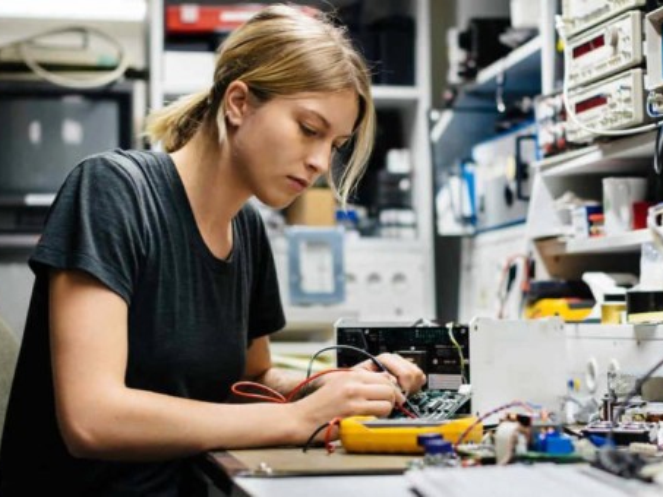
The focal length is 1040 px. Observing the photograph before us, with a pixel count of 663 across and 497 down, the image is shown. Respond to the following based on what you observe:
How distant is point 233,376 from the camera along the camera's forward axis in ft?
5.52

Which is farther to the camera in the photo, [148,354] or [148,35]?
[148,35]

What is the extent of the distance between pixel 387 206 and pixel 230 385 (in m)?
2.13

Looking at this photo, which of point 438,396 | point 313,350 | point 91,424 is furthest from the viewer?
point 313,350

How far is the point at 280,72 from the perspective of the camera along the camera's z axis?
1.55 m

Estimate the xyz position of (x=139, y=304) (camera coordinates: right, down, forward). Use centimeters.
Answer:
(-28, 8, 151)

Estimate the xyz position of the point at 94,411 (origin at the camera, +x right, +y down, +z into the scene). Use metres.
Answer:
(-0.30, 0.21, 1.32)

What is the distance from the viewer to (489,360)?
1.47 m

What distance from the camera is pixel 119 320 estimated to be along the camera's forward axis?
137cm

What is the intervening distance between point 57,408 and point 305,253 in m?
2.18

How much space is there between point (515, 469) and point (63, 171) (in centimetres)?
280

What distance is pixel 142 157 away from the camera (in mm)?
1595

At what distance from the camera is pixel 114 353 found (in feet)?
4.43

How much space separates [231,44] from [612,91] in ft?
2.83

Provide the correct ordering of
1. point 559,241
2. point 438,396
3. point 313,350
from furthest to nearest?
point 313,350 > point 559,241 > point 438,396

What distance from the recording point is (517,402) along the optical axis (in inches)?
56.0

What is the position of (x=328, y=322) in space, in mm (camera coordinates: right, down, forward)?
(-10, 251, 3549)

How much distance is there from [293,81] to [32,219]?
222cm

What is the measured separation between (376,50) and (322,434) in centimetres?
265

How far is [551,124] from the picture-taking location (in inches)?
97.5

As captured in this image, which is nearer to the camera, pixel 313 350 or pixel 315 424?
pixel 315 424

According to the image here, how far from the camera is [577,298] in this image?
246 centimetres

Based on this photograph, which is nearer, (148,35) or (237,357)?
(237,357)
